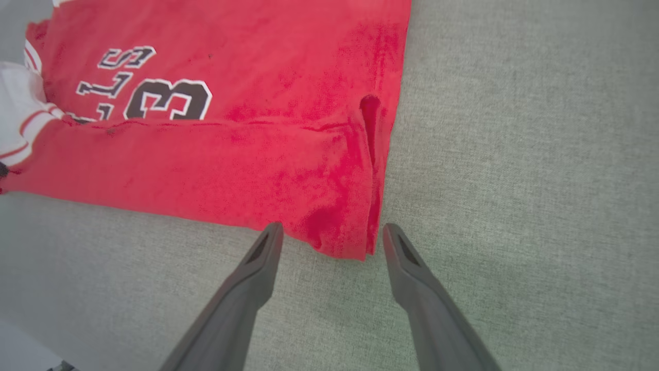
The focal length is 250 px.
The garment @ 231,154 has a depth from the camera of 17 centimeters.
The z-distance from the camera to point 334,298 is 15 centimeters.
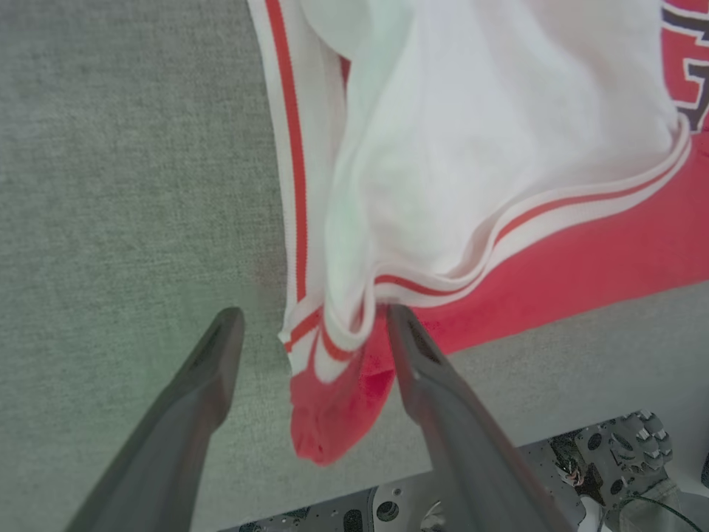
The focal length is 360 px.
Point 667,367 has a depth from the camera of 20 centimeters.
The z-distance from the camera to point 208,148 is 10 centimeters.
